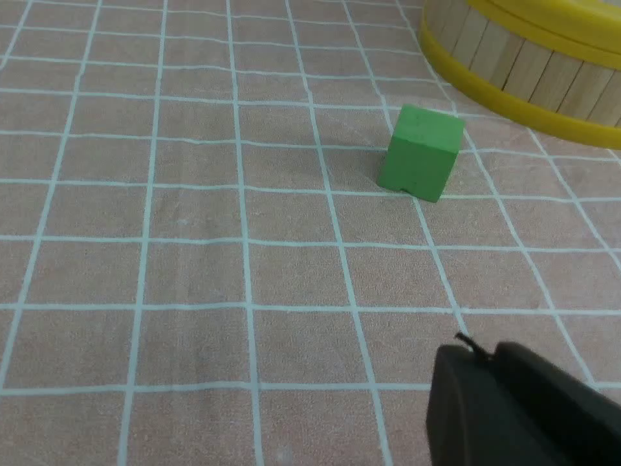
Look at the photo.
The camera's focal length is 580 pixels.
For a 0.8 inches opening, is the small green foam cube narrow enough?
no
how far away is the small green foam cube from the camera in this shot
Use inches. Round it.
12 inches
